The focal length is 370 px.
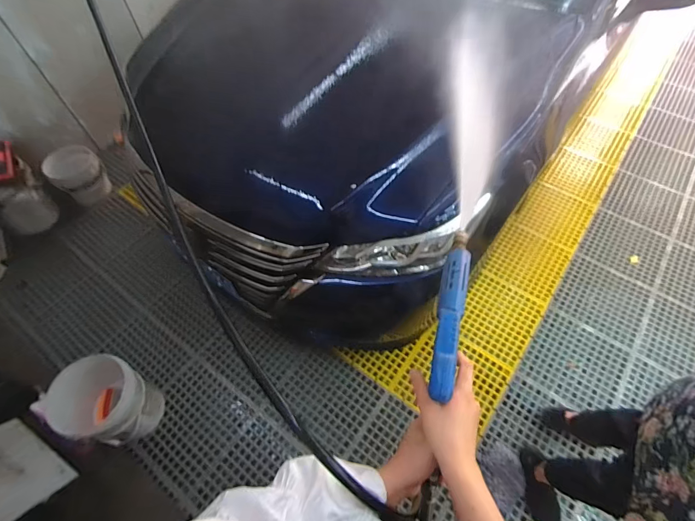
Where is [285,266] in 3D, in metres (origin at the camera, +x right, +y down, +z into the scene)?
(-0.189, 0.019, 1.118)

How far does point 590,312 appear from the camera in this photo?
1.700 meters

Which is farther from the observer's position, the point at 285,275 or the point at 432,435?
the point at 285,275

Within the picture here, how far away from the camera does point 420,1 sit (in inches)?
55.90

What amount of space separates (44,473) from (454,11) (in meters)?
1.964

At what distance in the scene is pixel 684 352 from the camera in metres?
1.542

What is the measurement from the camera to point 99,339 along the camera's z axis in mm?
1545

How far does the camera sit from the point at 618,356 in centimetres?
156.4

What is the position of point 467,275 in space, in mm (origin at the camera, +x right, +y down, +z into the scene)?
(183, 23, 562)

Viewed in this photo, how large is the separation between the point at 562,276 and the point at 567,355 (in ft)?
1.389

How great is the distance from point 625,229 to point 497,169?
134.5 centimetres

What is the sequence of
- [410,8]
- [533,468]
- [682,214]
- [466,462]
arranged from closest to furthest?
1. [466,462]
2. [533,468]
3. [410,8]
4. [682,214]

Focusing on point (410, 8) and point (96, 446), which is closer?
point (96, 446)

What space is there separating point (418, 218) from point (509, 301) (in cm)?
92.8

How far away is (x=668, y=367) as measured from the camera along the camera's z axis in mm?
1512

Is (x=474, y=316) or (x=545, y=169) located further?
(x=545, y=169)

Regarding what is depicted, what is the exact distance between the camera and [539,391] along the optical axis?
58.38 inches

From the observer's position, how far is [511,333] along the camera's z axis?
1.640 meters

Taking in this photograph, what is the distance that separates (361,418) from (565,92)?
111.6 centimetres

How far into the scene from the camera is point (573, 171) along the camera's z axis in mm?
2207

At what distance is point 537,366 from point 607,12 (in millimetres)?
1375

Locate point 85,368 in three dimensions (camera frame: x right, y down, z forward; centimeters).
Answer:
(-86.4, 35.4, 121.2)

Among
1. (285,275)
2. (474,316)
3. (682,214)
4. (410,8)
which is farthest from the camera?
(682,214)
